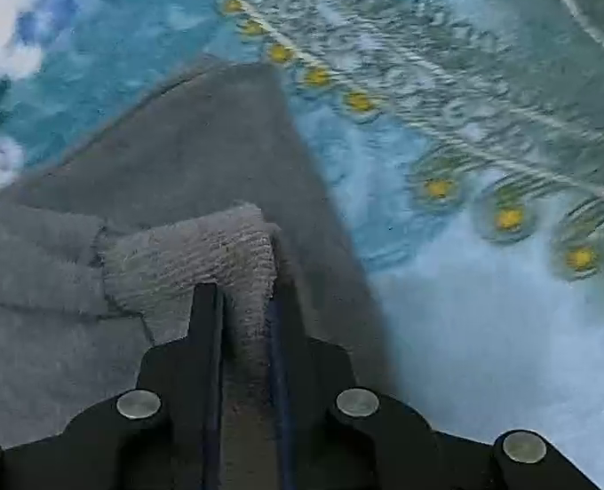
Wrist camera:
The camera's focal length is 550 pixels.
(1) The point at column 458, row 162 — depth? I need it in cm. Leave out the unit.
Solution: 16.7
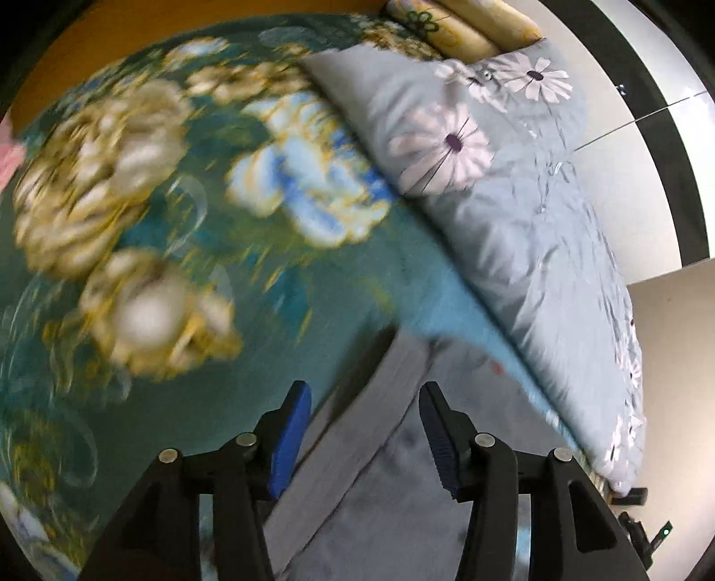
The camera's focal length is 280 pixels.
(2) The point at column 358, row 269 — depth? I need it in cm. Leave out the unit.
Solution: 24.4
